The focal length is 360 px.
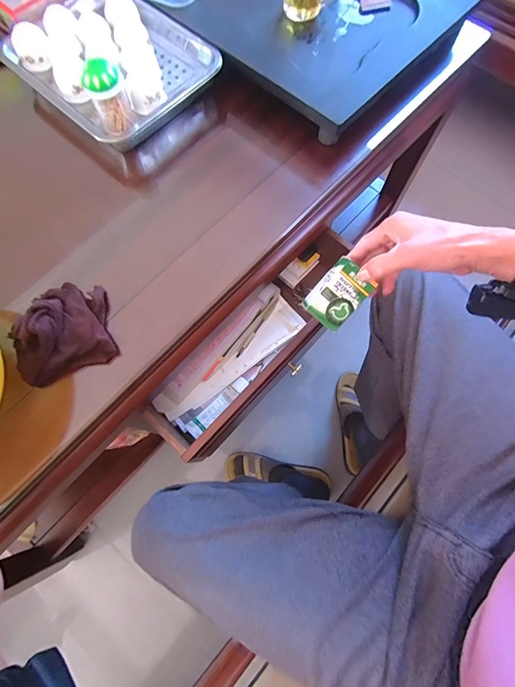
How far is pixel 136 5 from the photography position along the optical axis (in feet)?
1.901

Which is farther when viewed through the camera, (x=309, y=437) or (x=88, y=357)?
(x=309, y=437)

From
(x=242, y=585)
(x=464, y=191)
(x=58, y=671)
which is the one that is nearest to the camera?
(x=58, y=671)

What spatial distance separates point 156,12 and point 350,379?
828 millimetres

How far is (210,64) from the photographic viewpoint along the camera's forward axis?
1.794 ft

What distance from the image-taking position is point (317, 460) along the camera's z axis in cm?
125.9

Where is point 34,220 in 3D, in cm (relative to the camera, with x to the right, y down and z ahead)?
(-45.5, -25.3, 72.7)

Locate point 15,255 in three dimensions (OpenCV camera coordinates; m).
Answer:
(-0.489, -0.177, 0.717)

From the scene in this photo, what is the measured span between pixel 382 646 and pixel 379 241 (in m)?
0.426

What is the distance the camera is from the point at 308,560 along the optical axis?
41.2cm

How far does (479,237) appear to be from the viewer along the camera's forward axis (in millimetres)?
343

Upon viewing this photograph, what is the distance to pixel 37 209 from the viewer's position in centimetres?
72.5

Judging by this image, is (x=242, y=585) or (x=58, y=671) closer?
(x=58, y=671)

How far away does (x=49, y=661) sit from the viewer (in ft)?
0.988

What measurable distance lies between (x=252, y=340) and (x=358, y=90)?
0.420m

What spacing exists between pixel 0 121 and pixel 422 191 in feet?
3.903

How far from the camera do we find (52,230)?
0.740 meters

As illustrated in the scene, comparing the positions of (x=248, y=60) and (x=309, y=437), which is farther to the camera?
(x=309, y=437)

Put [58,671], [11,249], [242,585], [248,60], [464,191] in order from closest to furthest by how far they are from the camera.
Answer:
1. [58,671]
2. [242,585]
3. [248,60]
4. [11,249]
5. [464,191]

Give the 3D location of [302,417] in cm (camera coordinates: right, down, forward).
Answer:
(16.3, 27.1, 129.5)

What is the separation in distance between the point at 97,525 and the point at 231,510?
0.552 meters

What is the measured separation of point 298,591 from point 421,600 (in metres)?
0.126

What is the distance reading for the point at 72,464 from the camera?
44.4cm
